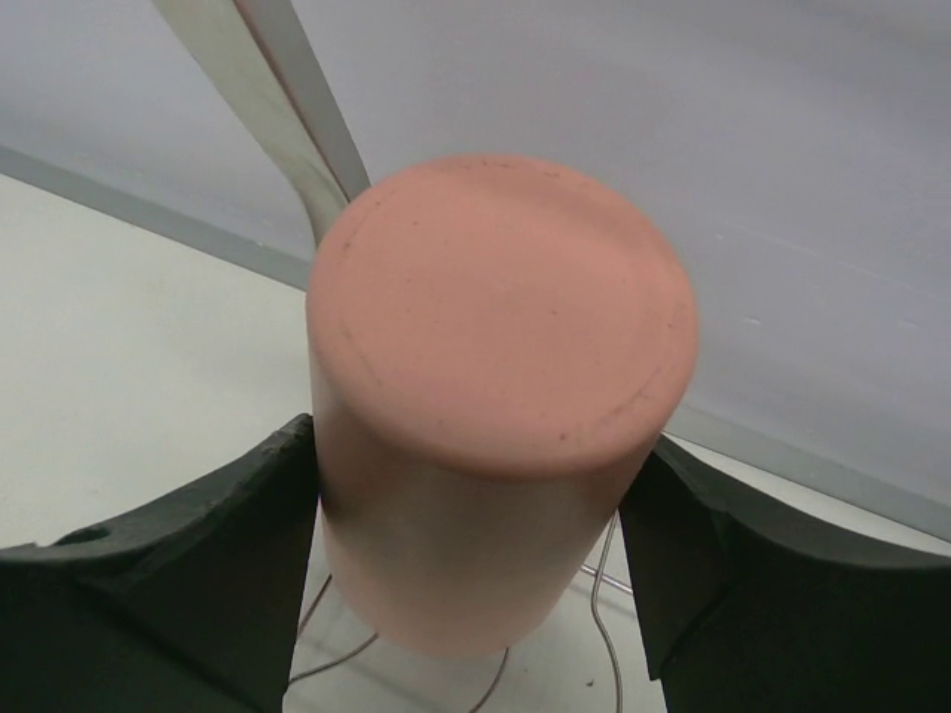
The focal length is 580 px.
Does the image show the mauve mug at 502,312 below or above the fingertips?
Above.
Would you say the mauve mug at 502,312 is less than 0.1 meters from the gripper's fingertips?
Yes.
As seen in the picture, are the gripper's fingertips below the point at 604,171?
Yes.
